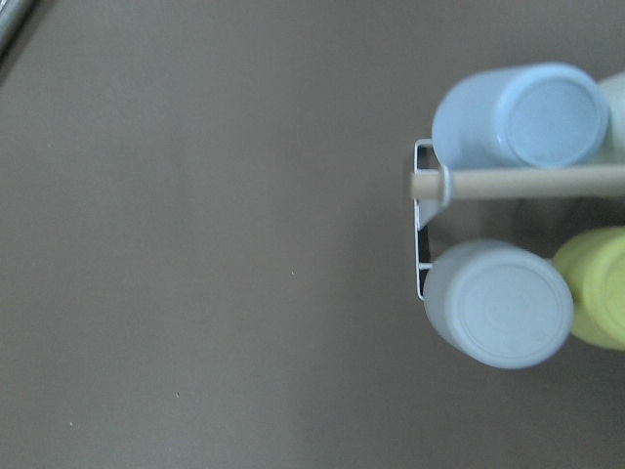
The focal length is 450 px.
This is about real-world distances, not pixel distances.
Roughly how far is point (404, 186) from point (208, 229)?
0.175 meters

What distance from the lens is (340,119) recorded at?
1.282ft

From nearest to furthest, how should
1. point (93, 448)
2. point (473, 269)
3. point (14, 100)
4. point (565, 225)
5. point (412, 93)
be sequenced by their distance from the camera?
1. point (473, 269)
2. point (565, 225)
3. point (412, 93)
4. point (93, 448)
5. point (14, 100)

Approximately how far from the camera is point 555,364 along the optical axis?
0.351 m

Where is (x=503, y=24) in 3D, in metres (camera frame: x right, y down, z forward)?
(0.158, -0.176, 0.375)

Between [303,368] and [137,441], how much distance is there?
165 mm

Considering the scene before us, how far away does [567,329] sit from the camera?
0.204 meters

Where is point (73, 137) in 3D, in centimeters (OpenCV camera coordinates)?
(-22.8, -9.5, 43.2)

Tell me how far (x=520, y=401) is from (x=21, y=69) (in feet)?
1.786

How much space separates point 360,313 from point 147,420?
21.2cm

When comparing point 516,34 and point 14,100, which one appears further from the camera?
point 14,100

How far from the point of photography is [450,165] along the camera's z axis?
28.2cm

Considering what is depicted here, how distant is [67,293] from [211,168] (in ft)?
0.589

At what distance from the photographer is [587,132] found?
0.216 m

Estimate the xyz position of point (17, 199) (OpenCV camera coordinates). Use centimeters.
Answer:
(-28.6, -3.6, 43.8)

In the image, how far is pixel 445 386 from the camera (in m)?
0.363

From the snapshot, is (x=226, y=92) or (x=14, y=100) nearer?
(x=226, y=92)

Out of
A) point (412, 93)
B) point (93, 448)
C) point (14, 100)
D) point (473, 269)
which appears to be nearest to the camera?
point (473, 269)

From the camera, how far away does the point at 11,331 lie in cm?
43.1

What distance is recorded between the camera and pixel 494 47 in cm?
37.5

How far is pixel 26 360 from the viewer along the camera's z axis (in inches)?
16.77

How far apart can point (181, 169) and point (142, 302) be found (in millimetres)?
125
